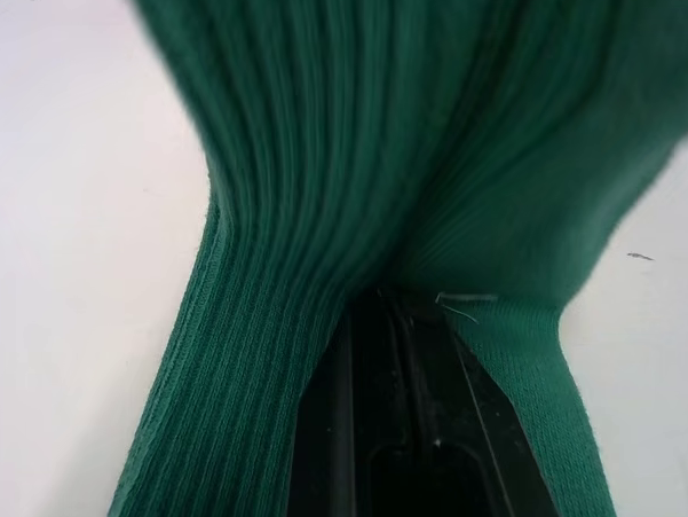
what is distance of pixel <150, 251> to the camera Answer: about 0.136 m
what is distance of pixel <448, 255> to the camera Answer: about 0.083 m
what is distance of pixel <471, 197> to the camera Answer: about 0.073 m
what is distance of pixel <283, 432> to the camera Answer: about 0.077 m
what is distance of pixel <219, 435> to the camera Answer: about 0.075 m
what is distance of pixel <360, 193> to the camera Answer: about 0.069 m
